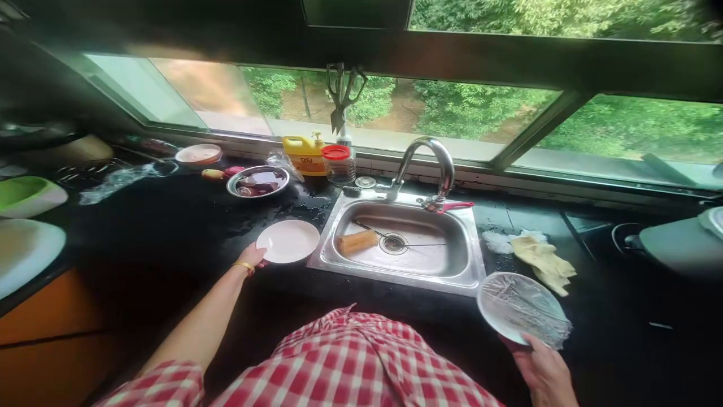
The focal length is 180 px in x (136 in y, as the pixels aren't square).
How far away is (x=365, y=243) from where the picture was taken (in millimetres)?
670

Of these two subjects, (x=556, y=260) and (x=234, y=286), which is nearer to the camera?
(x=234, y=286)

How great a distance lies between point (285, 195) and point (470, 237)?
0.71 m

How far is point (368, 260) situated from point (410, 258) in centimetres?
15.7

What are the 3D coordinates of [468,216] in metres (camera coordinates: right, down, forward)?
(0.381, 0.069, 0.635)

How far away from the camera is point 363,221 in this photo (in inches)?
29.48

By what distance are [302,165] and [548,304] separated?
0.85m

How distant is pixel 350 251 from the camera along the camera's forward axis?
63.5cm

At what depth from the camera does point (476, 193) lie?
0.73m

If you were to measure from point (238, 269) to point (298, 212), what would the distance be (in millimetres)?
293

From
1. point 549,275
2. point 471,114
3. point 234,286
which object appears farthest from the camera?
point 471,114

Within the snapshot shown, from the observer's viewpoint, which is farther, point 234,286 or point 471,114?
point 471,114

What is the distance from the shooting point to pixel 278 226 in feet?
1.79

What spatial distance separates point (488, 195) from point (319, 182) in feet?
2.30

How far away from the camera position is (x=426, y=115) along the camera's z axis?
13.090 ft

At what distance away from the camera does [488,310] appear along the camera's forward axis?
36.6 centimetres

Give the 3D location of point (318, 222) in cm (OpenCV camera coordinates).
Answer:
(-15.0, 9.5, 61.7)

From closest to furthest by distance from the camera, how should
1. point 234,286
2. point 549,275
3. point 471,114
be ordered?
point 234,286 < point 549,275 < point 471,114

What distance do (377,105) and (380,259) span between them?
15.413 ft

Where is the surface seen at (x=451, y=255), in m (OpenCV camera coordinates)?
(0.318, 0.253, 0.630)

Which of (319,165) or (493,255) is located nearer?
(493,255)

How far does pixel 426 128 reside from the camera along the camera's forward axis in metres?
4.22

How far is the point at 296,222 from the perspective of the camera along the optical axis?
1.852 ft
